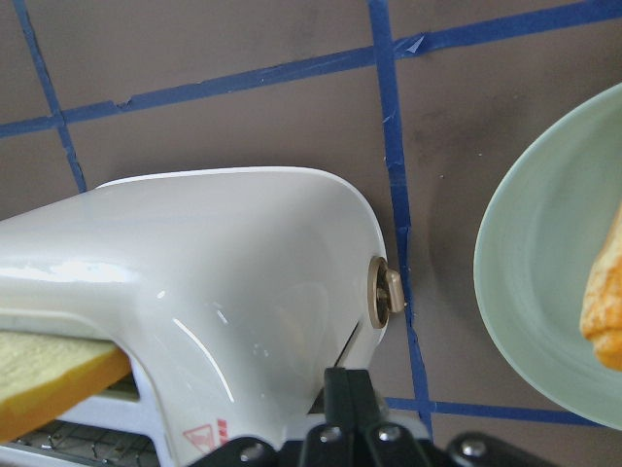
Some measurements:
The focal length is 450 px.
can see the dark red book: no
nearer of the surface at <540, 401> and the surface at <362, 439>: surface at <362, 439>
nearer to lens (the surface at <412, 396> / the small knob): small knob
